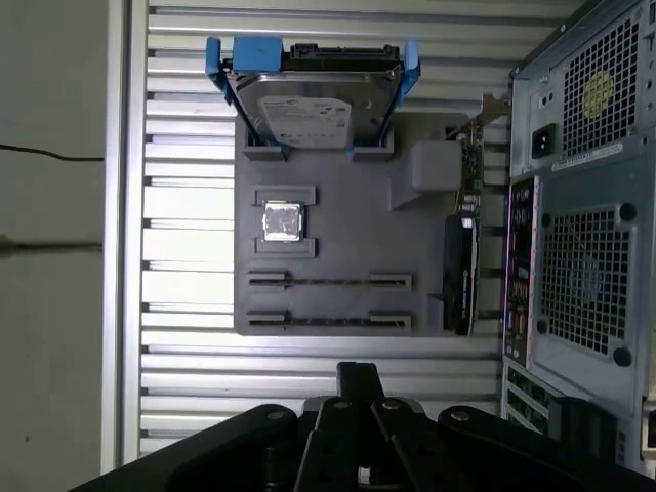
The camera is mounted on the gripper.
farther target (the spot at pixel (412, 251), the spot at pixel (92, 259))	The spot at pixel (92, 259)
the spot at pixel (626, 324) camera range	8.8 inches
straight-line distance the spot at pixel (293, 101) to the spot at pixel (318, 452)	8.7 inches
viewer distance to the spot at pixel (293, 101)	10.1 inches
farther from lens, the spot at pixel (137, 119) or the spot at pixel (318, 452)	The spot at pixel (137, 119)
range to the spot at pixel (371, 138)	13.2 inches
